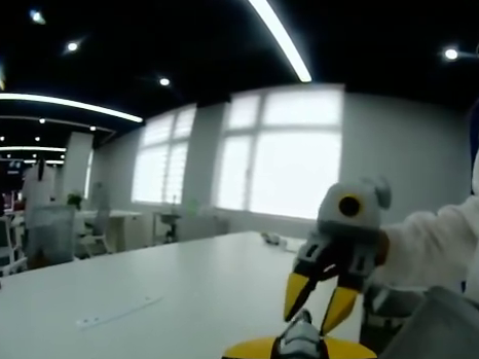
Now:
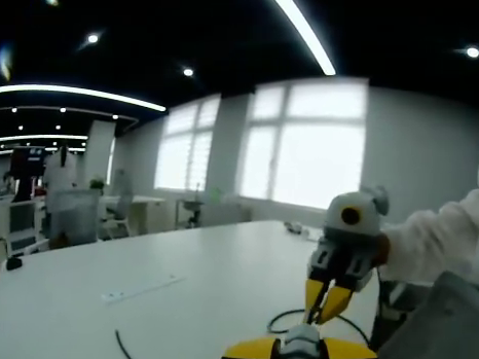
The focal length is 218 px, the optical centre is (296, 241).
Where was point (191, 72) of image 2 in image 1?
[168, 81]
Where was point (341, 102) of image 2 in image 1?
[317, 109]
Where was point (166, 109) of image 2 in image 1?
[142, 120]
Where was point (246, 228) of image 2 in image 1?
[223, 241]
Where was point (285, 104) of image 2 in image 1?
[260, 112]
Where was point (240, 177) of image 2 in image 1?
[216, 188]
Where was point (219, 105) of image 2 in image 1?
[195, 115]
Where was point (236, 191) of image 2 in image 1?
[213, 203]
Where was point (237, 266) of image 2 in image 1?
[215, 283]
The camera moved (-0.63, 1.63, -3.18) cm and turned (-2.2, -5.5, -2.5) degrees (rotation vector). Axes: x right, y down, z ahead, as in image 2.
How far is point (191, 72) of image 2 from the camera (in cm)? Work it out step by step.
Same point in image 1: (168, 81)
Lens distortion: too large to triangulate
Estimated depth ≈ 188.4 cm
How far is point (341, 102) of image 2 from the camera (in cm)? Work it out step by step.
Same point in image 1: (317, 109)
Lens distortion: too large to triangulate
Estimated depth ≈ 217.5 cm
